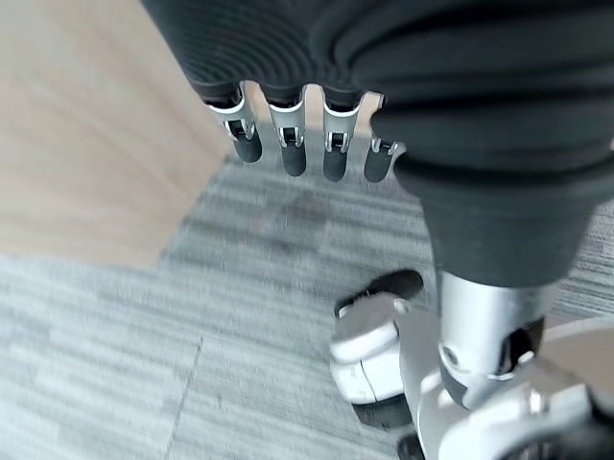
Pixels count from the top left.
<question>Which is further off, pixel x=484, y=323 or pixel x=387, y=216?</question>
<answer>pixel x=387, y=216</answer>
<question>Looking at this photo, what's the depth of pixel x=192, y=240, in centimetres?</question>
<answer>64.4</answer>
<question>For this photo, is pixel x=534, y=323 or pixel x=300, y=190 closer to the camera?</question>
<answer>pixel x=534, y=323</answer>
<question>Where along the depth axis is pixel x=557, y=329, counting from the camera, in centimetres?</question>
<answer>15.1</answer>
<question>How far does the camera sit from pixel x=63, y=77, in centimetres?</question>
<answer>30.2</answer>
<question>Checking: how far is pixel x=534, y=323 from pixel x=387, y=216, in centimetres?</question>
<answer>55.3</answer>
